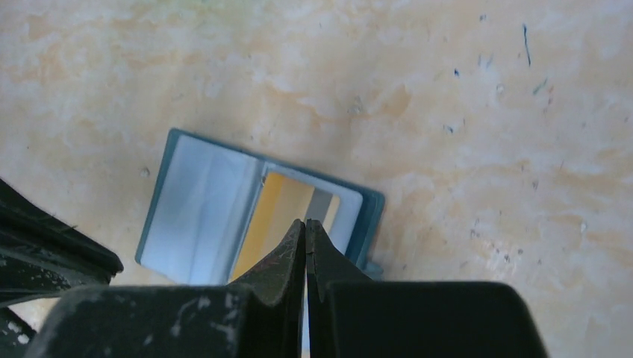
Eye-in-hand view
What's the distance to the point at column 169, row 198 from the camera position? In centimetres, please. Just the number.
22.0

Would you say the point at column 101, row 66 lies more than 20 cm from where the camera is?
Yes

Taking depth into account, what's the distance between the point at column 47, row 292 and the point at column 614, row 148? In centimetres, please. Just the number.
27.6

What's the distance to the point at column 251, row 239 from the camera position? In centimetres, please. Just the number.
20.8

